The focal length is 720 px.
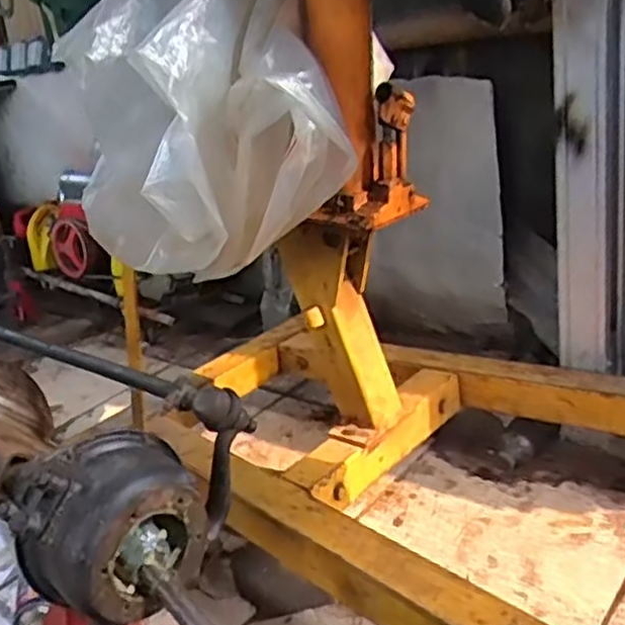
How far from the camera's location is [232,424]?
811 millimetres

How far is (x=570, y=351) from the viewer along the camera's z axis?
127.3cm

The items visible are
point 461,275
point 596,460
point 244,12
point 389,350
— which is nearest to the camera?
point 244,12

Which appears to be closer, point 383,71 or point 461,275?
point 383,71

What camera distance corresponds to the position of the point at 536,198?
1.56m

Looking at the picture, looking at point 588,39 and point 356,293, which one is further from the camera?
point 356,293

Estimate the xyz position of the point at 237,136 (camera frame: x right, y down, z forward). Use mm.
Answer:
(-88, -206, 832)

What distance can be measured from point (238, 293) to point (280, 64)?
1.50m

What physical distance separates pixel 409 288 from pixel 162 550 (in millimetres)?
1207

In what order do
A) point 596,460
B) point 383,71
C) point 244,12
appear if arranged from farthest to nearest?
point 596,460, point 383,71, point 244,12

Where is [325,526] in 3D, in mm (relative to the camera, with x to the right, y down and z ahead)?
(16, 284, 974)

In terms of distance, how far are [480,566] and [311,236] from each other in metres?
0.55

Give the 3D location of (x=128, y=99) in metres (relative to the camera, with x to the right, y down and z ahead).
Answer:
(-0.230, -0.266, 0.885)

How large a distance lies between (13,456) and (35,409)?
191mm

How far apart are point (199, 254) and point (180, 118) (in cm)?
16.4

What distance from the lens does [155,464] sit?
77.1 centimetres

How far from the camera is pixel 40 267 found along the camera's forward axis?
8.071 ft

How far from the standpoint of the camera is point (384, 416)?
46.05 inches

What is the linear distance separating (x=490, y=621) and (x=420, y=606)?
7.7 cm

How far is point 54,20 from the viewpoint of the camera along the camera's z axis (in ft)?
6.41

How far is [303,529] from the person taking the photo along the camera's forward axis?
0.98 meters

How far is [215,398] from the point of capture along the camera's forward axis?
0.79 meters

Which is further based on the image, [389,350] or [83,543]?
[389,350]
